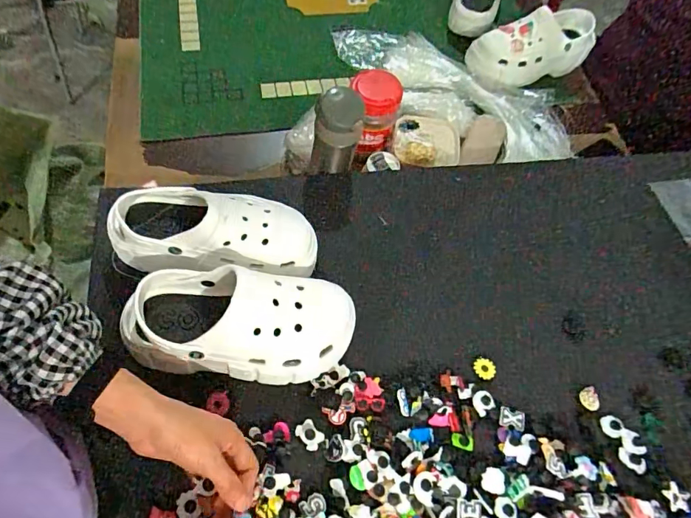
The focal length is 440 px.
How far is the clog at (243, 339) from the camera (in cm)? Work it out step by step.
Opposite edges: (122, 310), (352, 339)
Physical size: about 25.4 cm
Size in the image = sqrt((352 - 122)^2 + (339 - 310)^2) = 232 px
Distance = focal length * physical size / size in the image = 440 * 25.4 / 232 = 48.2 cm
